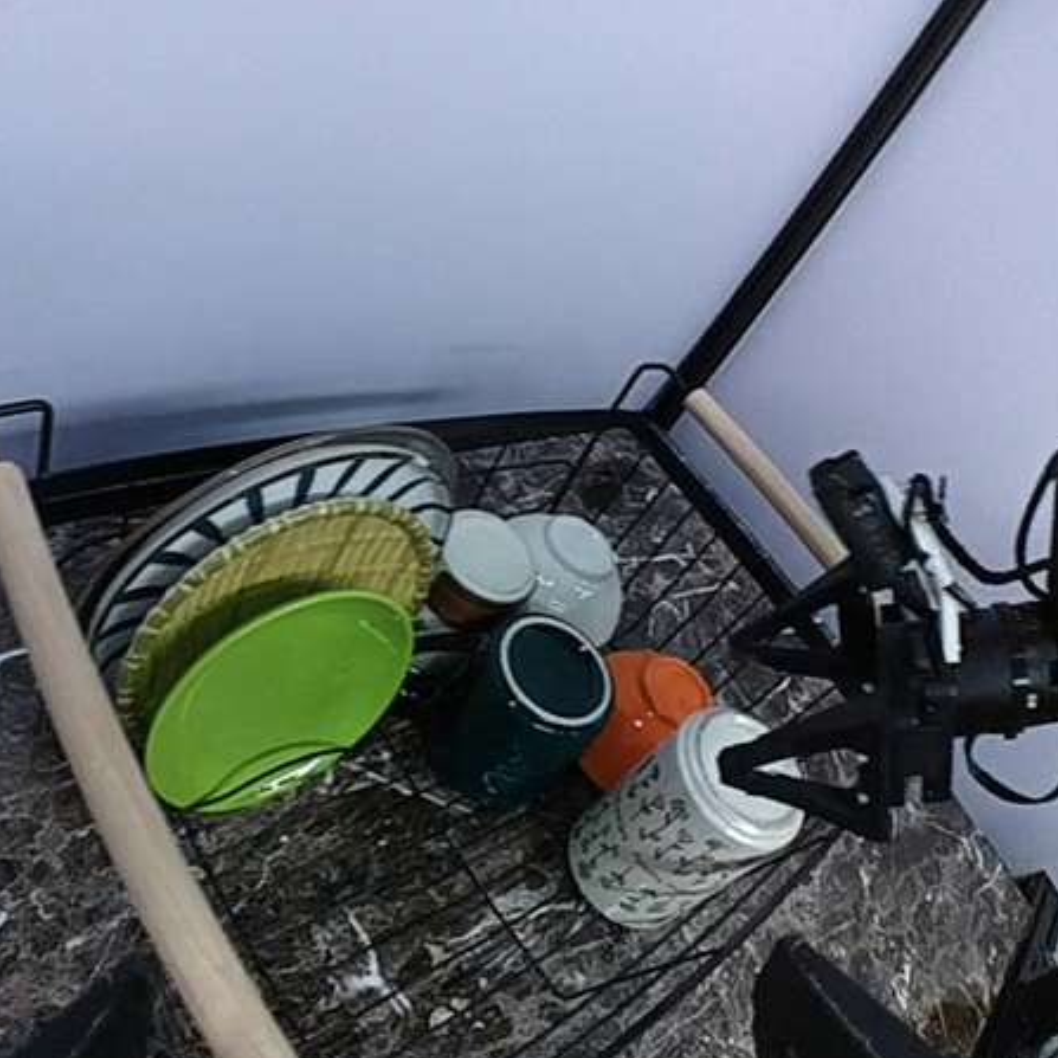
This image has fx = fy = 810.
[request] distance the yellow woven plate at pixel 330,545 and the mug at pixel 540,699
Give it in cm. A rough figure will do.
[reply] 14 cm.
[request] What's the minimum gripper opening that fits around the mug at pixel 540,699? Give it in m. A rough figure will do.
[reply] 0.07 m.
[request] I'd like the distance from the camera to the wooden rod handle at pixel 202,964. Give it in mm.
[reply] 179 mm.
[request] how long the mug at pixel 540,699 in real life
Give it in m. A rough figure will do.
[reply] 0.11 m.
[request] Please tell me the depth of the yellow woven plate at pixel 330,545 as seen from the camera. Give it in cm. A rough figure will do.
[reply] 38 cm.
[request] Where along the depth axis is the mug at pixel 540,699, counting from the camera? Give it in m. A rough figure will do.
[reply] 0.42 m.
